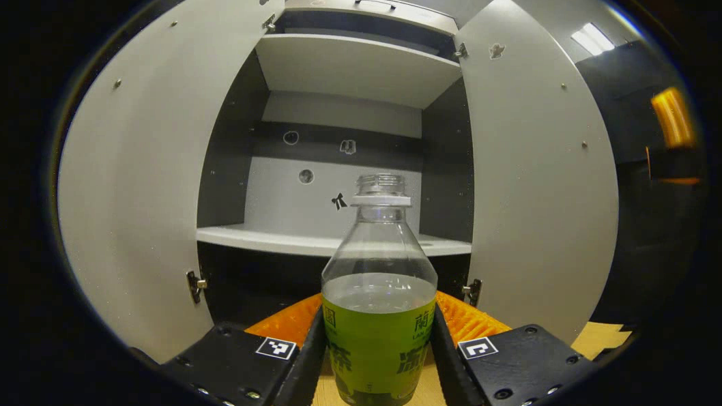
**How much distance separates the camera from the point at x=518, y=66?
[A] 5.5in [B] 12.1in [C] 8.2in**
[C]

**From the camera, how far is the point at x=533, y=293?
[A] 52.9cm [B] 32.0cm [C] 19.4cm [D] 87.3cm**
[C]

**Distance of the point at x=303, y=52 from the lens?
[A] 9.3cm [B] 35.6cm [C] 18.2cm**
[B]

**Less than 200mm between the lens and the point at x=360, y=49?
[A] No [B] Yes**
[A]

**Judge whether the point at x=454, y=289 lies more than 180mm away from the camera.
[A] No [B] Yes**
[B]

